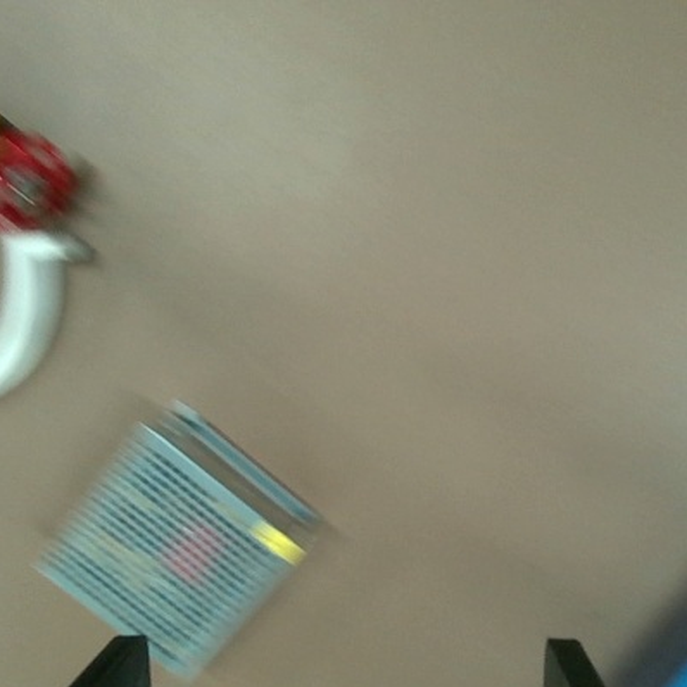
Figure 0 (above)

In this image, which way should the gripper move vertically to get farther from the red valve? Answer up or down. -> down
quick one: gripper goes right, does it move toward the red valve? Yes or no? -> No
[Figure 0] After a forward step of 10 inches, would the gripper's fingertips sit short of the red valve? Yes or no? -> No
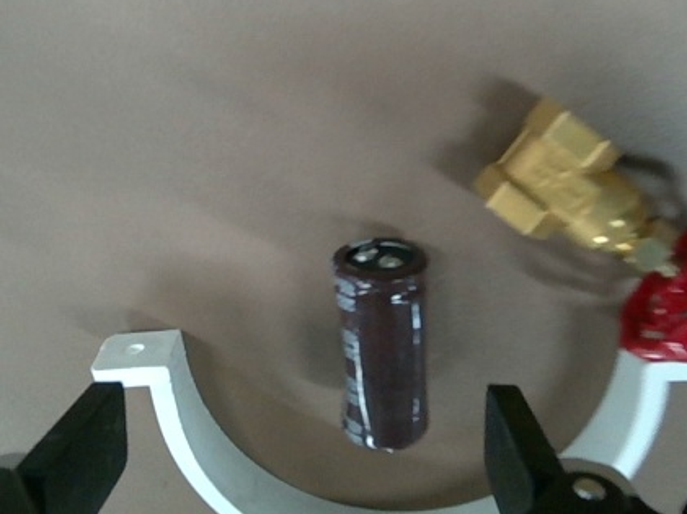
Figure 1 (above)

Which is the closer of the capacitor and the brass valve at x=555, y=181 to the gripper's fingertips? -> capacitor
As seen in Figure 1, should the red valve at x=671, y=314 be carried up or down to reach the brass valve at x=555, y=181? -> up
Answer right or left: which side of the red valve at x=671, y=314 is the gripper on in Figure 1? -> left
